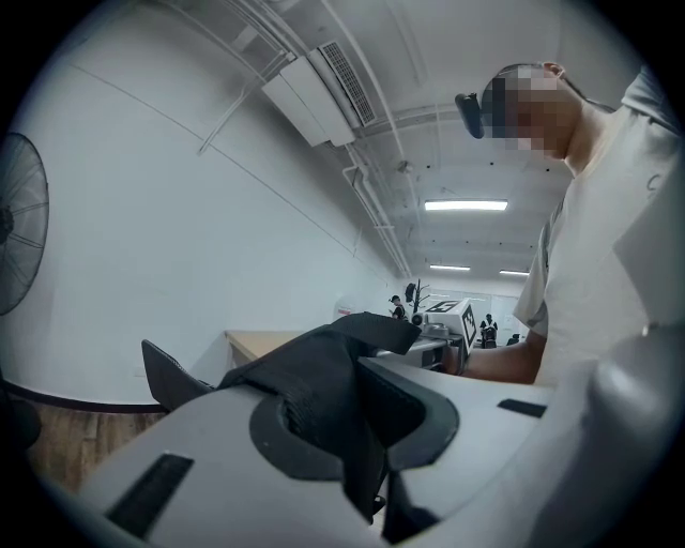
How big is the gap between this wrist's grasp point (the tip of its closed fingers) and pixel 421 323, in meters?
0.17

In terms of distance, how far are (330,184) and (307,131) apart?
877 millimetres

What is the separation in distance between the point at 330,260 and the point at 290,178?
4.041ft

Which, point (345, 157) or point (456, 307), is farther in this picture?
point (345, 157)

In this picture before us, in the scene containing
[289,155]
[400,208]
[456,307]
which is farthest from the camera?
[400,208]

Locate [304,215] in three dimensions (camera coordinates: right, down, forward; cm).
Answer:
(-49.1, -73.3, 186.9)

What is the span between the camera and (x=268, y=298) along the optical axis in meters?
1.54

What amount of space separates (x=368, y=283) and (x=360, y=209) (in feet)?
5.29

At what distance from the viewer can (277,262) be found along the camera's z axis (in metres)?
1.61

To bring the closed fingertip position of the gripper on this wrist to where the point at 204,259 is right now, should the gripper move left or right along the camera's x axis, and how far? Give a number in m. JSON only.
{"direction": "left", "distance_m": 1.082}

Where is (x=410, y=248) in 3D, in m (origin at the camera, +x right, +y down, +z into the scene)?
(2.144, -0.877, 5.015)

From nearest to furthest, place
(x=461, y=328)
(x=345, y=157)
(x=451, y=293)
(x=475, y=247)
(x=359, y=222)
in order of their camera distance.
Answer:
(x=461, y=328), (x=345, y=157), (x=359, y=222), (x=475, y=247), (x=451, y=293)

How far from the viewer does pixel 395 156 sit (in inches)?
86.19

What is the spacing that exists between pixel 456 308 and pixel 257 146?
192.3cm

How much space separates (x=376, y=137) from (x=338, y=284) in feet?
7.67

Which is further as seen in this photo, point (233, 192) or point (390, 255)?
point (390, 255)

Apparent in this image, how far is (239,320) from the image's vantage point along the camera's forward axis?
1.28 m

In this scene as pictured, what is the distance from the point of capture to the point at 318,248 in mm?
2137

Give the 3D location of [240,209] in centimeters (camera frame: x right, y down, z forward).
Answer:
(-90.9, -57.9, 120.4)

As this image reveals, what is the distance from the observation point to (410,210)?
11.269 feet

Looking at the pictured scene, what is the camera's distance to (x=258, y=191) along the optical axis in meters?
1.32

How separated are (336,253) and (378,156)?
173.7 cm

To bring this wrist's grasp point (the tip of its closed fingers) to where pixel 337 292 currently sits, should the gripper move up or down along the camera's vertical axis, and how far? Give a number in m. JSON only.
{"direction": "down", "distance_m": 0.226}

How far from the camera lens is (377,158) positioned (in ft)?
7.05

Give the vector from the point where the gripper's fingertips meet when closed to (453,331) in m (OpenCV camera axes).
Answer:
(0.144, 0.025, 0.085)

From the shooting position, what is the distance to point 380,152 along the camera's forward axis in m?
2.16

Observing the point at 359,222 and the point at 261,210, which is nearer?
the point at 261,210
